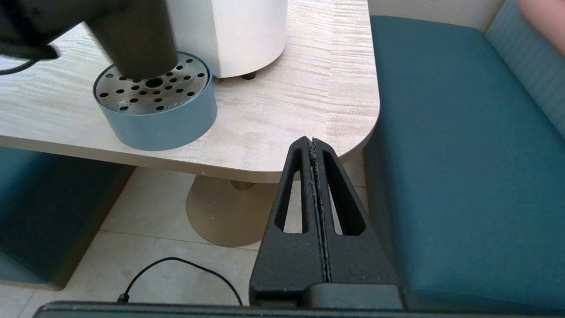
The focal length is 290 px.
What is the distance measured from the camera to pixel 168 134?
11.57 inches

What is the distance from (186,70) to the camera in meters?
0.326

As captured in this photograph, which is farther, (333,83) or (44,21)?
(333,83)

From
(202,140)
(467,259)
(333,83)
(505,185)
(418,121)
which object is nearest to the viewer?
(202,140)

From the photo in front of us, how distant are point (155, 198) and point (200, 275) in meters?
0.381

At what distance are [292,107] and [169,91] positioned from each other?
0.475 ft

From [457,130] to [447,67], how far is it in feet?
1.050

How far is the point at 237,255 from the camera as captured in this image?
3.275ft

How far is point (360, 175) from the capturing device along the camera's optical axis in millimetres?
1172

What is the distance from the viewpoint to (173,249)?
1013 millimetres

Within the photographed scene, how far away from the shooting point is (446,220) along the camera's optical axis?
602mm

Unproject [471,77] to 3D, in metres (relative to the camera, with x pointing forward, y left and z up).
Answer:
(0.934, -0.614, 0.268)

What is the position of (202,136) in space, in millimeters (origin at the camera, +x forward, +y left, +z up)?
(324, 93, 26)

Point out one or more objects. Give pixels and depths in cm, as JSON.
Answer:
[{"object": "perforated blue drip tray", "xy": [163, 119], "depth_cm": 27.9}, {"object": "cup", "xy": [137, 39], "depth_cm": 24.5}]

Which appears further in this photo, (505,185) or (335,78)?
(505,185)

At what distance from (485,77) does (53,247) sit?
145.2 centimetres

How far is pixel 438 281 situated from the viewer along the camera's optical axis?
540 mm

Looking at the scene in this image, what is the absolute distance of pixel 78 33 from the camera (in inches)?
18.56
